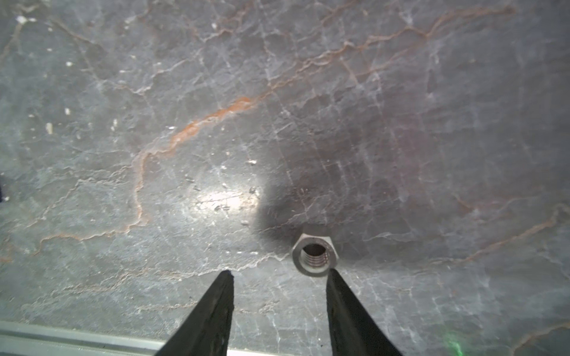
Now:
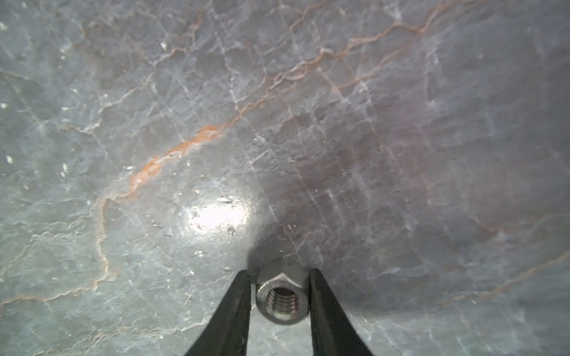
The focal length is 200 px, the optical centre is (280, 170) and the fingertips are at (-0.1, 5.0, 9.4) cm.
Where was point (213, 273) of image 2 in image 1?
[232, 225]
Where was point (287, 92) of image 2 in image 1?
[313, 75]
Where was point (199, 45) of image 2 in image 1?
[244, 28]
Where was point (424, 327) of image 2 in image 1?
[406, 286]
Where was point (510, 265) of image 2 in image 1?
[481, 237]
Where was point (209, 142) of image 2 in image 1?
[243, 111]
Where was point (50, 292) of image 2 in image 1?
[86, 232]
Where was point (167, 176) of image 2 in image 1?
[203, 137]
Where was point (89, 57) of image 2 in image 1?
[149, 29]
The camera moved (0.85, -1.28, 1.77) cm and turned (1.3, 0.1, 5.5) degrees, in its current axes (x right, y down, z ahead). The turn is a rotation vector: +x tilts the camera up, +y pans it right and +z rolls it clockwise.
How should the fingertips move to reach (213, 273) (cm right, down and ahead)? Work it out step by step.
In image 1: (232, 225)
Lens distortion: small, but non-square pixels can throw off triangulation
Estimated depth ≈ 10.3 cm
Right of the camera ≈ -3.4 cm
Down from the camera ≈ 5.0 cm
From the fingertips = (right, down, depth) - fingertips = (-3.4, 5.0, 10.3) - (-0.1, 5.0, 9.4) = (-3.3, 0.0, 0.9) cm
If I closed now, would that point be between the fingertips? maybe
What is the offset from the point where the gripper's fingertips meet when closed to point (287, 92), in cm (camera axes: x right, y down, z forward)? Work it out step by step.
In image 1: (313, 75)
Lens distortion: small
Without the rotation = (313, 75) rotated by (-1.3, -0.1, -5.5) degrees = (303, 78)
Parallax in x = 303 - 287 = 16 px
Pixels from centre = 303 - 280 = 23 px
Depth = (focal length * move right - pixels from centre * move ahead) / parallax = (200 * 0.85 - 23 * 1.77) / 16 = (170 - 40.71) / 16 = 129.29 / 16 = 8.1 cm
Right of the camera = (x - centre x) * depth / focal length = (287 - 280) * 8.1 / 200 = 0.3 cm
Down from the camera = (y - centre y) * depth / focal length = (92 - 170) * 8.1 / 200 = -3.2 cm
From the fingertips = (right, down, depth) - fingertips = (0.3, -3.2, 8.1) - (-0.1, 5.0, 9.4) = (0.4, -8.2, -1.3) cm
If I closed now, would that point be between the fingertips? no
